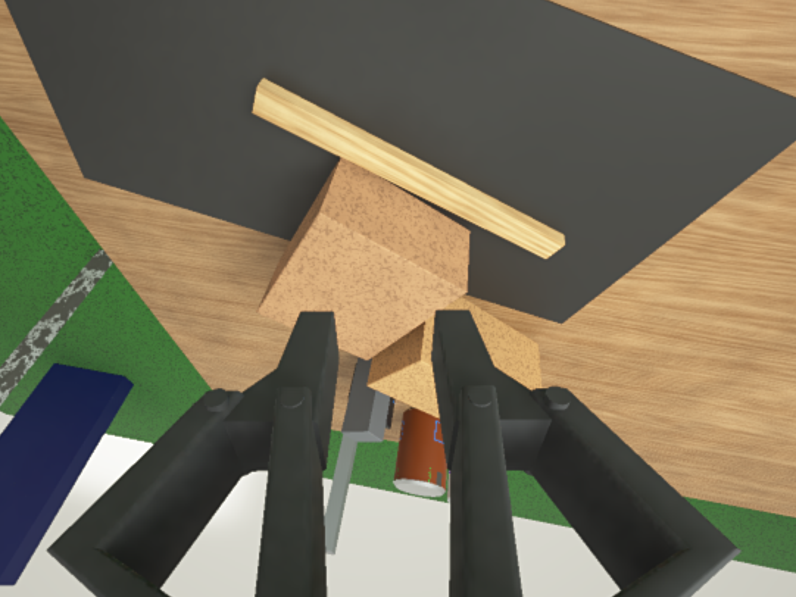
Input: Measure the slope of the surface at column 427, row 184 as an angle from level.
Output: approximately 1 deg
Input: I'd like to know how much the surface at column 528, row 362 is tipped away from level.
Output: approximately 90 deg
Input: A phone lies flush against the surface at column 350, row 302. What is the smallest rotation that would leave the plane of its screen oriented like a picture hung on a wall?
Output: approximately 90 deg
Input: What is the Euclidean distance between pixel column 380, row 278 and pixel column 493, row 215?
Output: approximately 9.0cm
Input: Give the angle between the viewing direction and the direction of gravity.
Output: approximately 54 deg
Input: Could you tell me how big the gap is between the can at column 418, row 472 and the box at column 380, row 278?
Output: approximately 25.3cm
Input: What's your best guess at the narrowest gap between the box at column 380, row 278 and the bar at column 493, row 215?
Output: approximately 0.4cm
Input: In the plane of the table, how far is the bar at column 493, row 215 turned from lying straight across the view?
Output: approximately 27 deg
